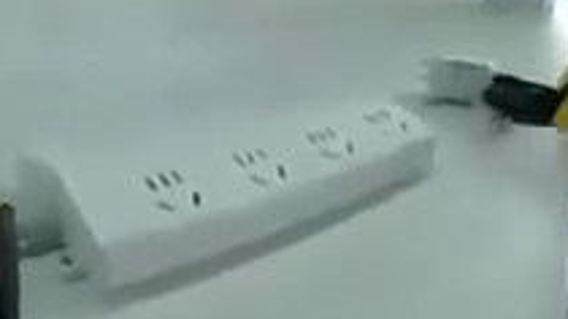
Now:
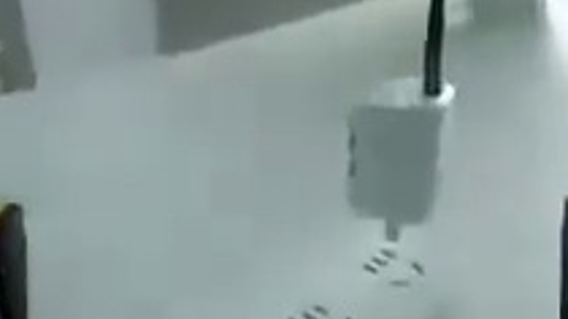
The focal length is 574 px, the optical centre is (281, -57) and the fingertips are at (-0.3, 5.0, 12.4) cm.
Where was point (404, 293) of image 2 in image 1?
[394, 139]
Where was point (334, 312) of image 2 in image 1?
[339, 135]
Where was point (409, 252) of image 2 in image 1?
[400, 116]
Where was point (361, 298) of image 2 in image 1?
[360, 133]
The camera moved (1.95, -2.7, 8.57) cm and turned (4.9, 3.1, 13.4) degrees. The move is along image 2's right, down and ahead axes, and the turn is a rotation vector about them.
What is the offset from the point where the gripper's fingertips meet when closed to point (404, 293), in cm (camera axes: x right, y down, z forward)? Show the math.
Match in image 1: (394, 139)
Lens distortion: too large to triangulate
Depth by eye ≈ 19.6 cm
Right of the camera ≈ 5.0 cm
Down from the camera ≈ 14.1 cm
From the fingertips = (right, down, depth) - fingertips = (5.0, 14.1, 19.6) - (-0.3, 5.0, 12.4) = (5.3, 9.1, 7.2) cm
Would the fingertips close on that exact spot? no
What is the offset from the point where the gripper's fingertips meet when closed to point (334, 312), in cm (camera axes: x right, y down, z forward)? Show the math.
Match in image 1: (339, 135)
Lens distortion: too large to triangulate
Depth by eye ≈ 18.5 cm
Right of the camera ≈ 2.0 cm
Down from the camera ≈ 14.0 cm
From the fingertips = (right, down, depth) - fingertips = (2.0, 14.0, 18.5) - (-0.3, 5.0, 12.4) = (2.3, 9.0, 6.1) cm
Would the fingertips close on that exact spot? no
